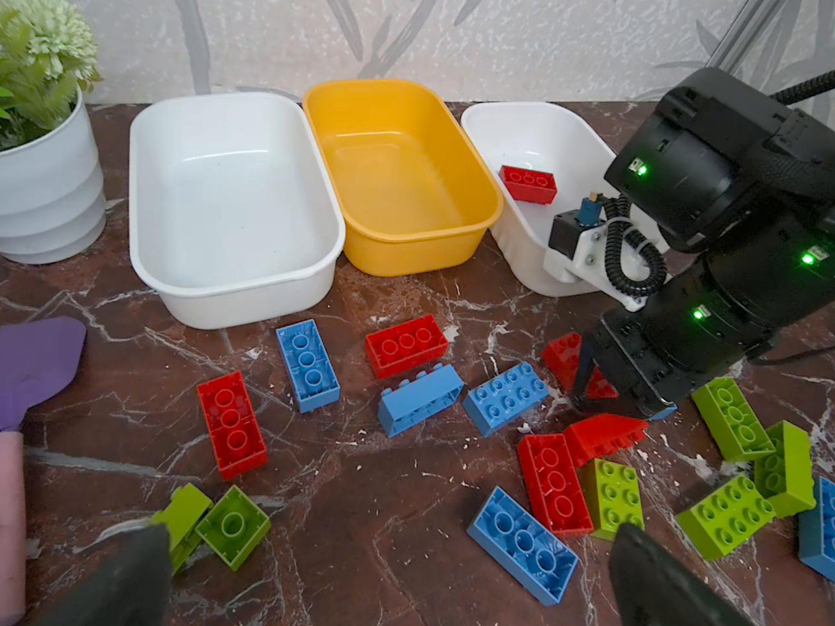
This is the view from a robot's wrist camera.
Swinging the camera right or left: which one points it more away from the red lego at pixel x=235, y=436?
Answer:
right
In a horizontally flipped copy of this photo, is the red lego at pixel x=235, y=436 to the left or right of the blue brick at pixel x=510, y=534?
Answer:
right
